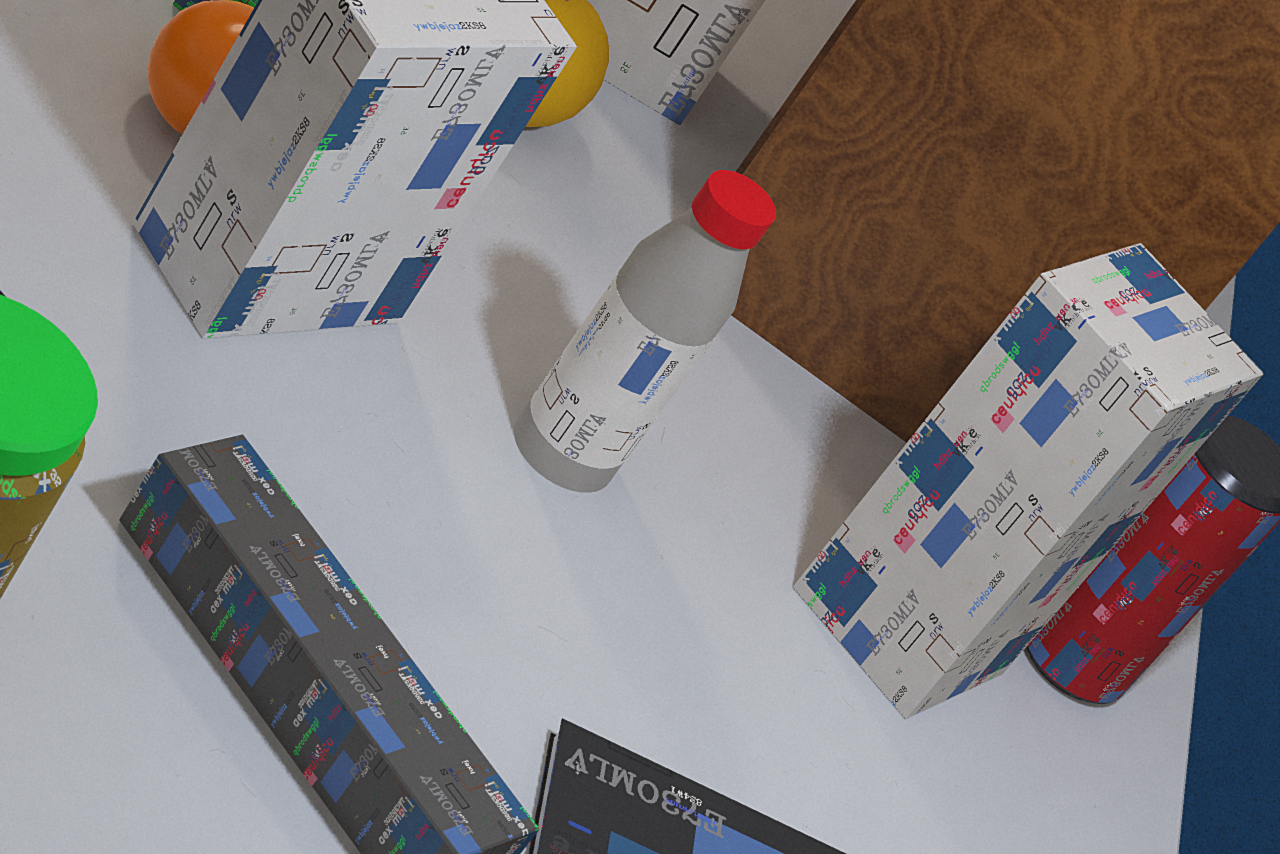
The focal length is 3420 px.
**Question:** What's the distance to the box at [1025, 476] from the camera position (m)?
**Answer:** 1.33 m

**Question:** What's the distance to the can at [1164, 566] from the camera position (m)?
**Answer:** 1.40 m

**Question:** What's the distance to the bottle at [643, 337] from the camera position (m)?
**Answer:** 1.33 m

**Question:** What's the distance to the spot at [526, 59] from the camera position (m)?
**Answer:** 1.30 m

